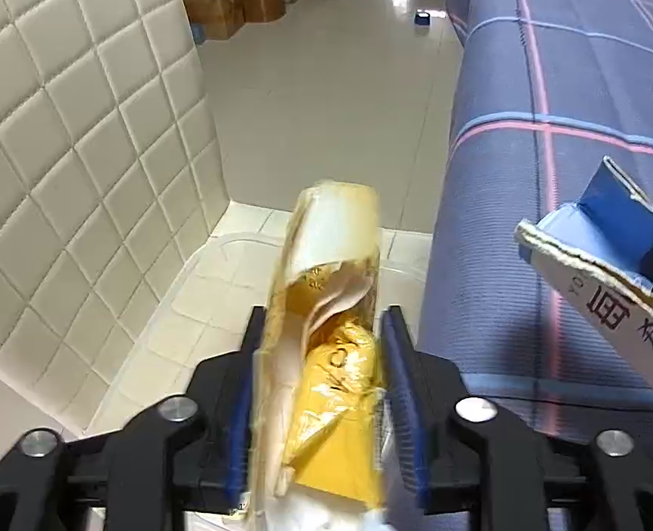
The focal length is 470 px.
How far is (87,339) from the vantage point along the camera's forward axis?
0.421 m

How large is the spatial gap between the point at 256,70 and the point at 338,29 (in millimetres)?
501

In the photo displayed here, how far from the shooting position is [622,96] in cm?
26.9

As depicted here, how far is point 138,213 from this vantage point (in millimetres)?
464

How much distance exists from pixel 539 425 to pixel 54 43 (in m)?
0.409

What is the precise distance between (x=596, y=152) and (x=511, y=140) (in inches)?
2.10

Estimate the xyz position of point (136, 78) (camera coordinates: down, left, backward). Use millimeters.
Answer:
(-177, 185, -397)

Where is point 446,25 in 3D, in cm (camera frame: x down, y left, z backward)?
(-114.8, -58.9, -198.5)

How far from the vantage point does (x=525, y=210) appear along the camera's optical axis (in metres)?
0.209

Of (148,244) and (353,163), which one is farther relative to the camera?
(353,163)

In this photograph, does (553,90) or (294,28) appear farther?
(294,28)

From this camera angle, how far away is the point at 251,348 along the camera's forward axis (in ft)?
0.327

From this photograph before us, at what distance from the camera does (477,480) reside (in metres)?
0.068

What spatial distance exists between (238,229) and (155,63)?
0.270 m

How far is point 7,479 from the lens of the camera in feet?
0.188

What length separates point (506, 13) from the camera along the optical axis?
1.157ft

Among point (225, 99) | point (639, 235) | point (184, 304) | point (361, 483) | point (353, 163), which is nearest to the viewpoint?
point (361, 483)

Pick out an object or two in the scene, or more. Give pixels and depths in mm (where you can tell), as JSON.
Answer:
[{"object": "clear plastic bin", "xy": [206, 287]}, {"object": "crumpled yellow wrapper", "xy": [335, 385], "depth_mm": 99}, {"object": "table", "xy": [538, 91], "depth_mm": 271}]
